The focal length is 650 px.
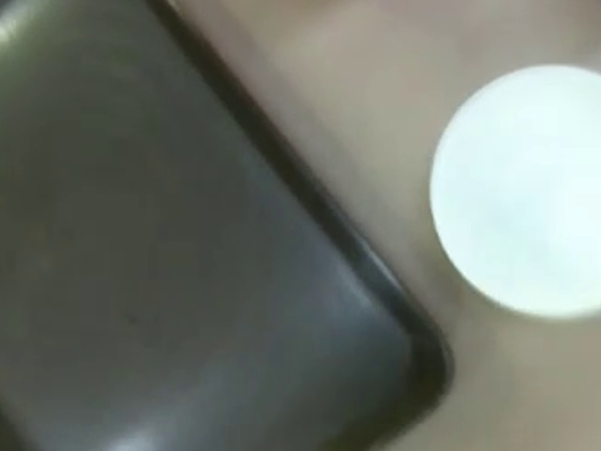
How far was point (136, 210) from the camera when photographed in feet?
1.22

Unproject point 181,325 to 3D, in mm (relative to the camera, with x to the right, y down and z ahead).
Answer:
(-69, 56, 367)

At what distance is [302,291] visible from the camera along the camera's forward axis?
348 mm

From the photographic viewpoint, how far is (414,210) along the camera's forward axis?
0.34 m

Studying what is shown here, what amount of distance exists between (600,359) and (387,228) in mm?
133

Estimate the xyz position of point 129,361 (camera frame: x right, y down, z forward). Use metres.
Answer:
(-0.103, 0.080, 0.377)

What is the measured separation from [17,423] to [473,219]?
324 millimetres

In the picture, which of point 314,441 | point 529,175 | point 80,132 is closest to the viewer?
point 529,175

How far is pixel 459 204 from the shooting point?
0.28 meters

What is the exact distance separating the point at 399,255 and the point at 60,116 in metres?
0.22

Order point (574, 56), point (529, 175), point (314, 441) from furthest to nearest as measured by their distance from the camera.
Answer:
point (314, 441) → point (574, 56) → point (529, 175)

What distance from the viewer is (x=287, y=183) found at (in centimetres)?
34.6

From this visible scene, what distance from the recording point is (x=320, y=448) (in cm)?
35.0

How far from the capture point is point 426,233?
0.33 metres

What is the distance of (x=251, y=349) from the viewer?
1.171 feet

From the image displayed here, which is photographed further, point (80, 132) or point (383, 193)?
point (80, 132)

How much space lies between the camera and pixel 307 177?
1.049 ft

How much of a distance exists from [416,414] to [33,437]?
0.26 meters

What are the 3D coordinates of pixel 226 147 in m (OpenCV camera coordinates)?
(-0.041, -0.043, 0.356)

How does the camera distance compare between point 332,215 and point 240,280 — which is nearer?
point 332,215

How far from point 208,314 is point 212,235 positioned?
0.145 ft

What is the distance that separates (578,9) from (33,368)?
0.39m
